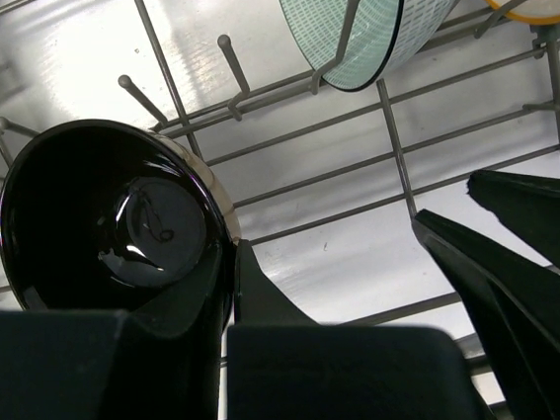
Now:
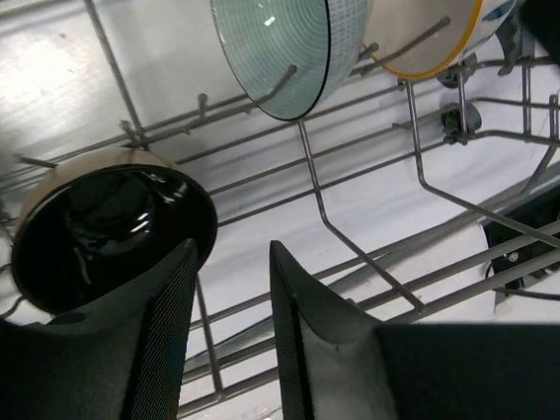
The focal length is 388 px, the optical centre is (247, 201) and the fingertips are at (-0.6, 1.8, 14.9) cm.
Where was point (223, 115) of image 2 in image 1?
[282, 95]
